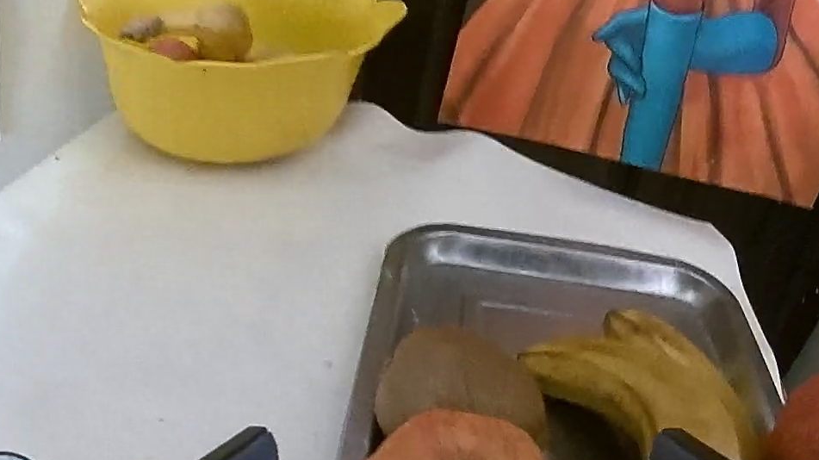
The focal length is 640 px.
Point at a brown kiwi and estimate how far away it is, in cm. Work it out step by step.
Pixel: (461, 379)
Endpoints: (379, 379), (538, 387)
Size in the image = √((538 − 379)² + (387 − 379)²) = 159 px
Actual size ≈ 6.1 cm
Distance = focal length × actual size ÷ size in the image = 640 × 6.1 ÷ 159 = 24.6 cm
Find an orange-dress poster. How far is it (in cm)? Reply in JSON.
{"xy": [667, 46], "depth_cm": 74.8}
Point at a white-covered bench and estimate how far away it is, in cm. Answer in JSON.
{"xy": [116, 304], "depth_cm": 27.6}
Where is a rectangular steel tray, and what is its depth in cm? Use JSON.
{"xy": [547, 257], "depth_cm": 37.7}
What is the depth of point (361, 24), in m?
0.430
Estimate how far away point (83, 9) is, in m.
0.335
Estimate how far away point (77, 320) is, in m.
0.260
